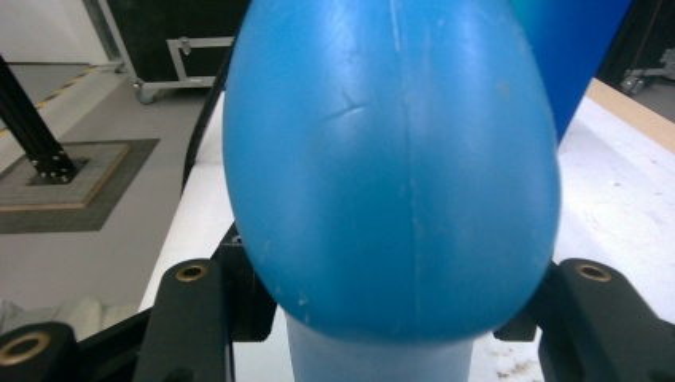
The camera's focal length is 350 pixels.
<question>Give me the range from the camera to the spot at pixel (x=156, y=172). Answer in m. Tell me briefly.</question>
<answer>Looks like 1.47 m.</answer>
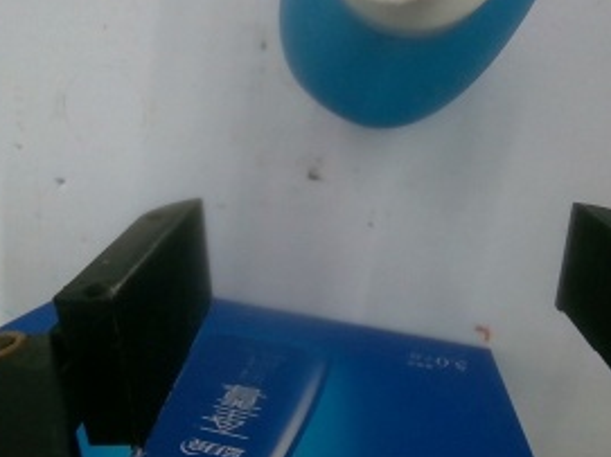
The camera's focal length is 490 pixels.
<question>Give me the range from the camera to the spot at pixel (x=350, y=262). Answer in m. Tell me briefly.</question>
<answer>Looks like 0.29 m.</answer>
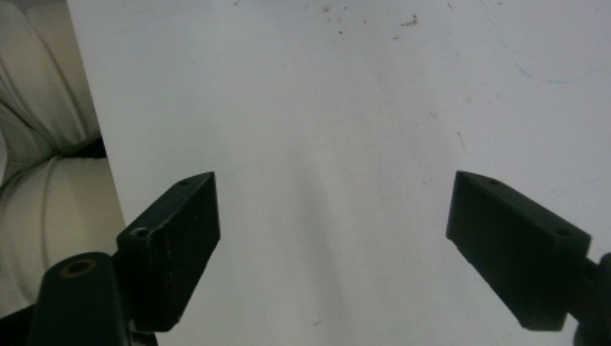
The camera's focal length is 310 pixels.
<question>Give me the range from the camera to the spot at pixel (x=281, y=306). Answer in m. Tell me briefly.</question>
<answer>Looks like 0.20 m.</answer>
